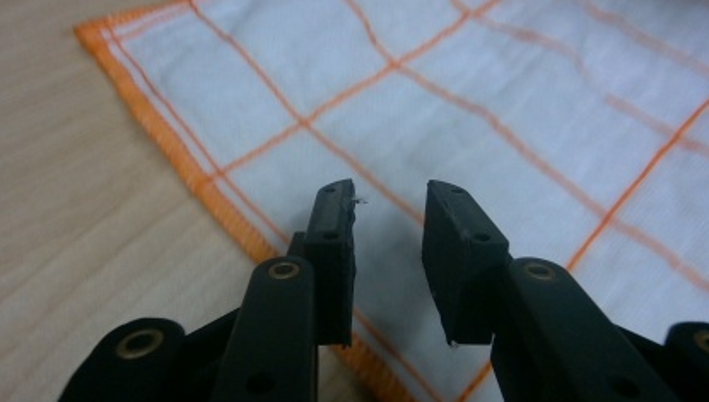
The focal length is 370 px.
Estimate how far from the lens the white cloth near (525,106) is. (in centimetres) Roughly 13.9 cm.
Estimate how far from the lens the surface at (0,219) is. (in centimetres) Roughly 11.9 cm.
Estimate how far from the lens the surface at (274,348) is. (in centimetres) Roughly 5.4 cm.
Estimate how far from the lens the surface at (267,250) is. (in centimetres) Roughly 11.4 cm.
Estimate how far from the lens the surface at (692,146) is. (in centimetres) Roughly 13.1 cm.
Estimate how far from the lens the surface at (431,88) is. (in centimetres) Roughly 14.4 cm.
